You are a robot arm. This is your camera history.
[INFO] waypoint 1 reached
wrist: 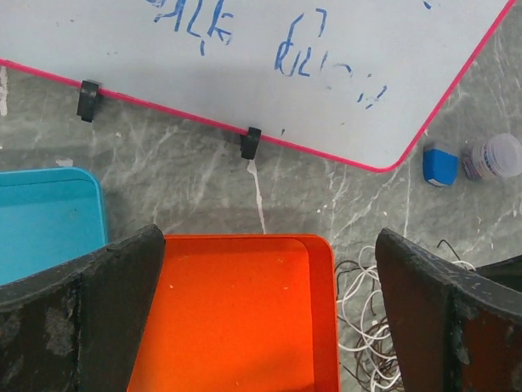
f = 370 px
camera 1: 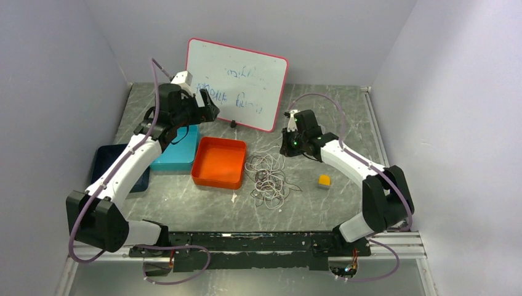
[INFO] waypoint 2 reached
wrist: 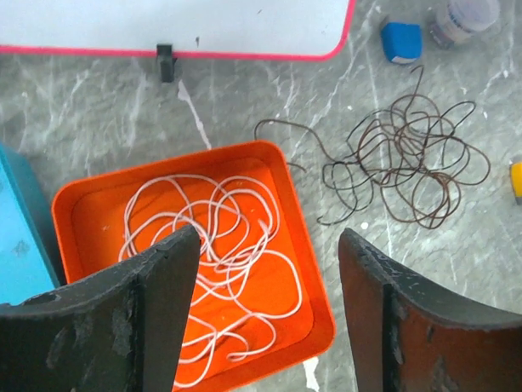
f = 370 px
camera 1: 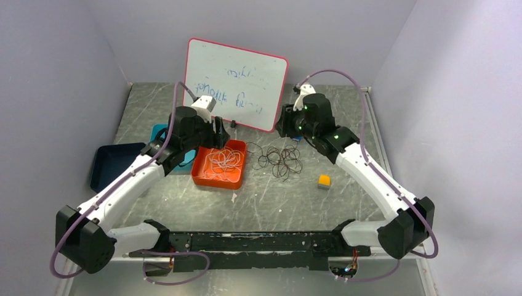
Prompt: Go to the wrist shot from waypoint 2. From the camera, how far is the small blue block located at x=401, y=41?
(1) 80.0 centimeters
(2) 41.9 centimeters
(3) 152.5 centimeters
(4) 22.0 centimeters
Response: (2) 41.9 centimeters

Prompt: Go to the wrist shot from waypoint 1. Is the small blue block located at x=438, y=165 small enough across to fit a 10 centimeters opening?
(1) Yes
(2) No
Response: (1) Yes

